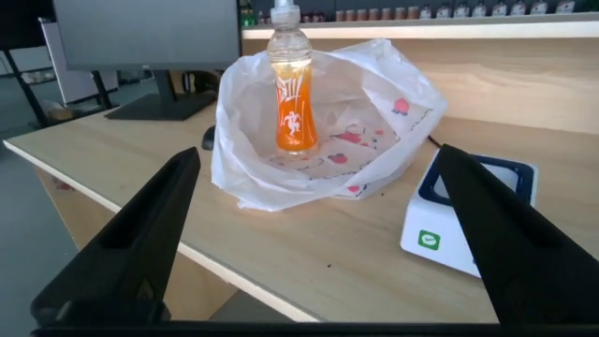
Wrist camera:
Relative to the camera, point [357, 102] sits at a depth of 62.2 cm.
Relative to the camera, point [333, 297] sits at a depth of 28.3 cm.
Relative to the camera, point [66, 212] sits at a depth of 81.7 cm.
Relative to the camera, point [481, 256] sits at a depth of 9.3 cm.
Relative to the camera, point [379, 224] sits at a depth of 36.0 cm.
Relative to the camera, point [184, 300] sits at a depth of 122.0 cm.
